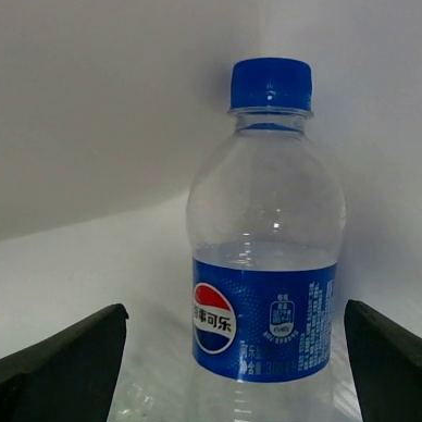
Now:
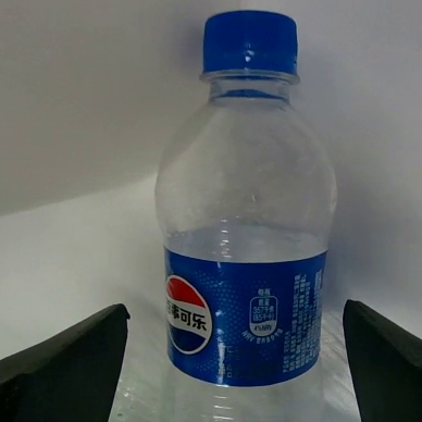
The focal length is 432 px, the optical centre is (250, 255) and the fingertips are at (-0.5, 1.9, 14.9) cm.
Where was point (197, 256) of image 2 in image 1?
[223, 265]
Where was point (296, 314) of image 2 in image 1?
[310, 318]
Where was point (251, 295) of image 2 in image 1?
[271, 299]
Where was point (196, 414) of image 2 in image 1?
[218, 409]
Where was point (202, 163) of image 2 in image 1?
[228, 185]
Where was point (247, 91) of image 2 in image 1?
[268, 125]
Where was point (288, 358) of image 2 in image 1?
[303, 357]
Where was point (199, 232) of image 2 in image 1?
[225, 244]
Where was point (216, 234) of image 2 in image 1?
[240, 246]
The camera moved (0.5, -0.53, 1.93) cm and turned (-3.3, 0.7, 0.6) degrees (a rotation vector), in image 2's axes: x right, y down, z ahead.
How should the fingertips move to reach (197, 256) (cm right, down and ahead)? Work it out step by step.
Match in image 1: (223, 265)
Lens distortion: small
Corrected for the turn = (223, 265) rotated by (3.3, -0.7, -0.6) degrees = (218, 240)
Shift in x = 218 − 197 = 21 px
Pixels from centre = 218 − 250 = -32 px
Depth = (focal length × move right − pixels from centre × move ahead) / shift = (432 × 0.5 − (-32) × 1.93) / 21 = (216 − (-61.76)) / 21 = 277.76 / 21 = 13.2 cm
Right of the camera = (x − centre x) × depth / focal length = (197 − 250) × 13.2 / 432 = -1.6 cm
Down from the camera = (y − centre y) × depth / focal length = (256 − 255) × 13.2 / 432 = 0.0 cm
From the fingertips = (right, down, depth) − fingertips = (-1.6, 0.0, 13.2) − (-0.5, 1.9, 14.9) = (-1.1, -1.9, -1.7) cm
If I closed now, would that point be between the fingertips? no
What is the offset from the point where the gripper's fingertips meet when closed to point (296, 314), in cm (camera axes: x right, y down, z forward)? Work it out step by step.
Match in image 1: (310, 318)
Lens distortion: small
Corrected for the turn = (310, 318) rotated by (3.3, -0.7, -0.6) degrees = (305, 292)
Shift in y = 292 − 314 = -22 px
Pixels from centre = 292 − 255 = 37 px
Depth = (focal length × move down − pixels from centre × move ahead) / shift = (432 × (-0.53) − 37 × 1.93) / (-22) = (-228.96 − 71.41) / (-22) = -300.37 / (-22) = 13.7 cm
Right of the camera = (x − centre x) × depth / focal length = (296 − 250) × 13.7 / 432 = 1.5 cm
Down from the camera = (y − centre y) × depth / focal length = (314 − 255) × 13.7 / 432 = 1.9 cm
From the fingertips = (right, down, depth) − fingertips = (1.5, 1.9, 13.7) − (-0.5, 1.9, 14.9) = (2.0, 0.0, -1.2) cm
If I closed now, would that point be between the fingertips? maybe
